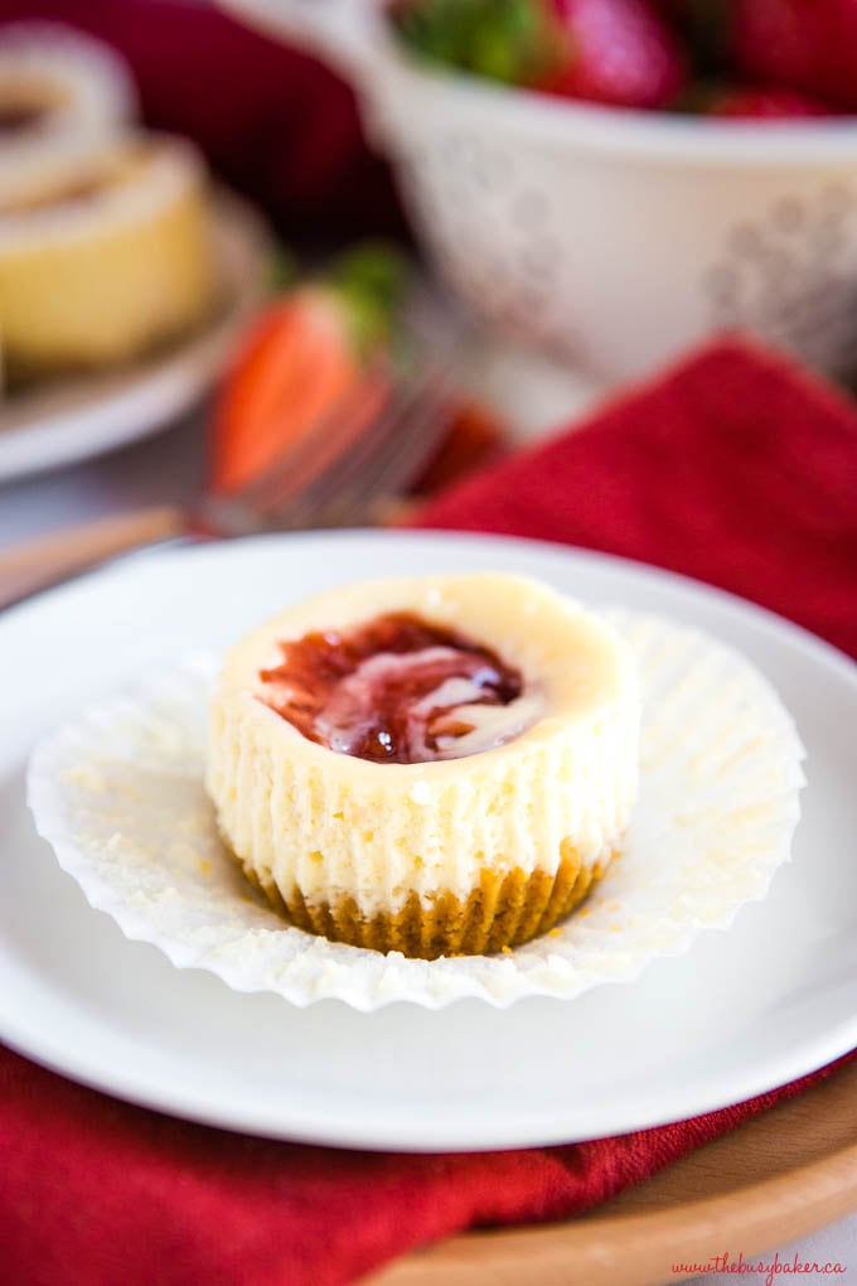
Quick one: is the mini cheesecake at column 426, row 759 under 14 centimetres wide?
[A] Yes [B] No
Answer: A
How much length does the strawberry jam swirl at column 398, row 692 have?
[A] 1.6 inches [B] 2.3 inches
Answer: A
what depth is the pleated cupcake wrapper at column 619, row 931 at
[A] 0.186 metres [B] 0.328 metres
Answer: B
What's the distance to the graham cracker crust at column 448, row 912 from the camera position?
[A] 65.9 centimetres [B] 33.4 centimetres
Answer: B
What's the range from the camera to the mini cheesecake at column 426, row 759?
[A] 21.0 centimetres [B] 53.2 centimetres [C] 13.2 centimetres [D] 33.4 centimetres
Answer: D
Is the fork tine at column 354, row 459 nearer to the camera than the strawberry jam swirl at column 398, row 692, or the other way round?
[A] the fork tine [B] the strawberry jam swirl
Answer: B
